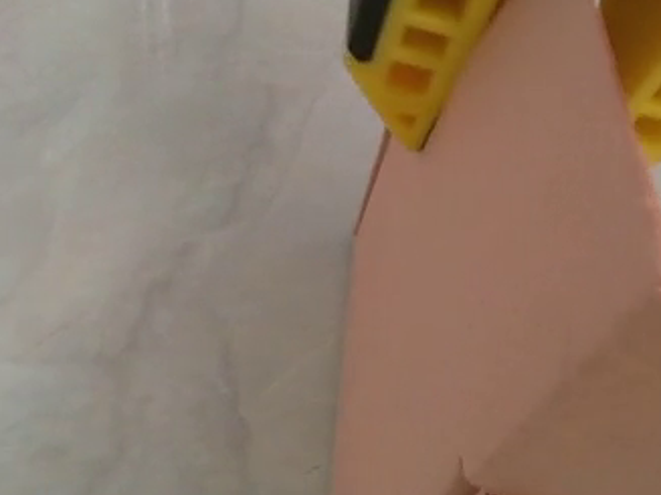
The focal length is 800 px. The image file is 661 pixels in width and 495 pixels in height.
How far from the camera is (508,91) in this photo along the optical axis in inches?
5.27

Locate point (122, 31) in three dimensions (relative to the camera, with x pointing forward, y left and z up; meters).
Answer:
(0.351, 0.093, 0.097)

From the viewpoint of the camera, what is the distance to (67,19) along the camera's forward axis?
352 millimetres

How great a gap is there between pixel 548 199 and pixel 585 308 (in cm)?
2.4

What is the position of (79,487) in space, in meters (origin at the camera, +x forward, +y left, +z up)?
(0.200, 0.061, -0.059)

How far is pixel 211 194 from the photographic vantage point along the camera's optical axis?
282 millimetres

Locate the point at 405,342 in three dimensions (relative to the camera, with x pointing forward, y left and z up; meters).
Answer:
(0.161, -0.015, -0.019)

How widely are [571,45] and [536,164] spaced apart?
0.060 feet

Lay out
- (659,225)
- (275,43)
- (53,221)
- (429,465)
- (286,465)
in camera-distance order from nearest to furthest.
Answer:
(659,225) < (429,465) < (286,465) < (53,221) < (275,43)

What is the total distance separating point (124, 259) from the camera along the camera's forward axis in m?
0.255

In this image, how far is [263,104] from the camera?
325 mm

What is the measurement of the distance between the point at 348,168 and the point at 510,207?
18.6 cm

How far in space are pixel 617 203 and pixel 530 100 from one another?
38mm

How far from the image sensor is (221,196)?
0.924 ft

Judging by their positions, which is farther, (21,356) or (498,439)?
(21,356)

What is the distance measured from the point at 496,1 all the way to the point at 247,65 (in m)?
0.212

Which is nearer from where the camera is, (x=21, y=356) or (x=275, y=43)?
(x=21, y=356)

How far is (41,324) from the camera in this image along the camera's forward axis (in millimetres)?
233

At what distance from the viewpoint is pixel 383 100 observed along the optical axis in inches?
6.88

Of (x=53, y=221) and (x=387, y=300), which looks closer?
(x=387, y=300)

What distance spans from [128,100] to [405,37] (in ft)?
0.599

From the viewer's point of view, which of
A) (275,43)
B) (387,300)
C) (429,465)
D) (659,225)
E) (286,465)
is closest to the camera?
(659,225)

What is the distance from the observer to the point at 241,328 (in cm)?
24.1
